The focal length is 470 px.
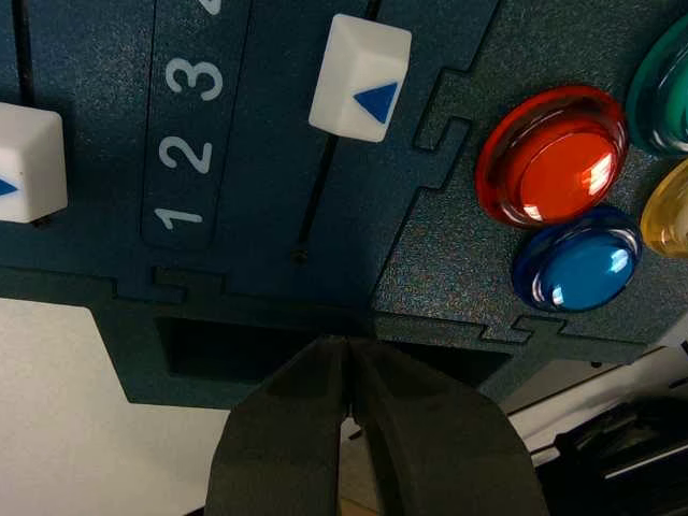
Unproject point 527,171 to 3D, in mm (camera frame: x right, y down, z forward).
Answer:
(33, -16, 87)

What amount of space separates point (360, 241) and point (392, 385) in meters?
0.031

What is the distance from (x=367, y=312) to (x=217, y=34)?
0.068m

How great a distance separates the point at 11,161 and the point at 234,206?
3.7 cm

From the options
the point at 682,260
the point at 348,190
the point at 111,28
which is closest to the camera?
the point at 111,28

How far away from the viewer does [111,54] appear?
0.069 metres

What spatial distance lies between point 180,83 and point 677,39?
85 mm

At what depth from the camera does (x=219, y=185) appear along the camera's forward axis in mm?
86

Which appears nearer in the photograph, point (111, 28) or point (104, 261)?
point (111, 28)

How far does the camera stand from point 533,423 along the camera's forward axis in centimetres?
41.8

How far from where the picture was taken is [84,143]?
0.077 metres

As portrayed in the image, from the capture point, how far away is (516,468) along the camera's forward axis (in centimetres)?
7.2

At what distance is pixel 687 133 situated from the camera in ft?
0.297

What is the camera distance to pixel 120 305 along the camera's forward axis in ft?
0.329

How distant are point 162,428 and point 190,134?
0.251m

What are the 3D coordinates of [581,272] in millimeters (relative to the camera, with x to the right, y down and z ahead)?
(53, 3, 109)

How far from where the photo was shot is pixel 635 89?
8.9 centimetres

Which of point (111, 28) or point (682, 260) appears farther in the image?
point (682, 260)

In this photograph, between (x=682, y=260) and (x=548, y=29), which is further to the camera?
(x=682, y=260)

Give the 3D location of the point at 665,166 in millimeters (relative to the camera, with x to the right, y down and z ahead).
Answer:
(69, -20, 104)

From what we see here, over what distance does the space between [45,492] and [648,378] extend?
1.595 ft

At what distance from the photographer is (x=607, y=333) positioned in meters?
0.137

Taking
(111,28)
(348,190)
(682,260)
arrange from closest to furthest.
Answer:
1. (111,28)
2. (348,190)
3. (682,260)
